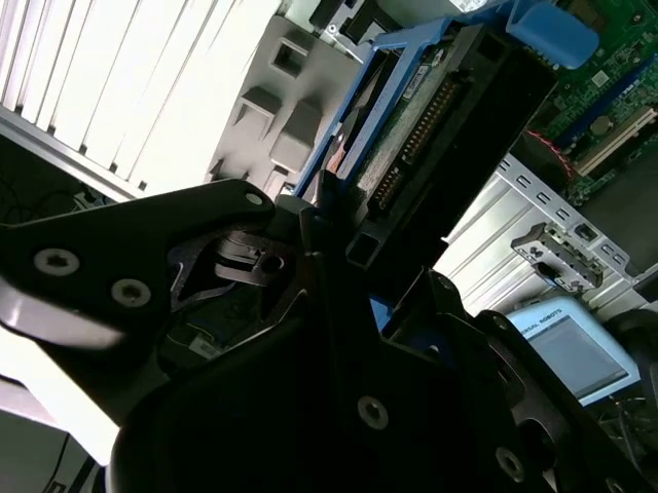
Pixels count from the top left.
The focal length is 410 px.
From the viewpoint of this photo, the spot at (515,118) is 4 in away.
The camera is separated from the spot at (233,352) by 3 in.
The distance between the lens and the spot at (373,201) is 5 in.
